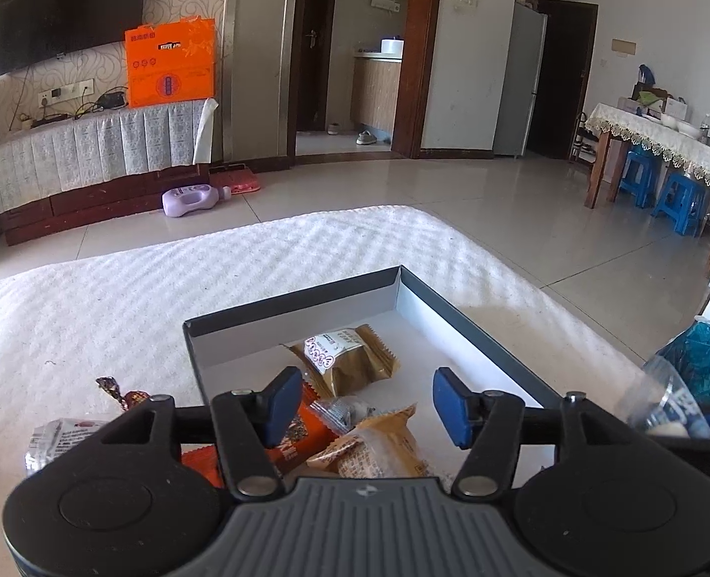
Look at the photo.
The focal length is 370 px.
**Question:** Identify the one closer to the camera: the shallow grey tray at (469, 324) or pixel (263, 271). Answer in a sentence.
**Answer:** Of the shallow grey tray at (469, 324) and pixel (263, 271), the one in front from the camera's view is the shallow grey tray at (469, 324).

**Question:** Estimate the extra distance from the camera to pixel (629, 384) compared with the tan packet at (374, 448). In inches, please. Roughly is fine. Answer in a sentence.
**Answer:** Taking the tan packet at (374, 448) as the reference, pixel (629, 384) is farther away by 3 inches.

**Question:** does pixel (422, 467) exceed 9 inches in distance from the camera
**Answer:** no

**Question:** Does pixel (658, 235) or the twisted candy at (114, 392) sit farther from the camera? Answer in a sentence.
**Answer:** Of pixel (658, 235) and the twisted candy at (114, 392), the more remote from the camera is pixel (658, 235).

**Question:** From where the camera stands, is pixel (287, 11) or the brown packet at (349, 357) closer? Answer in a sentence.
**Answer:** Pixel (287, 11) and the brown packet at (349, 357) differ in depth, and the closer of them is the brown packet at (349, 357).

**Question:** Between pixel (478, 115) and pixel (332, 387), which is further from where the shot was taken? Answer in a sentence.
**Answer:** From the camera's viewpoint, the farther of pixel (332, 387) and pixel (478, 115) is pixel (478, 115).

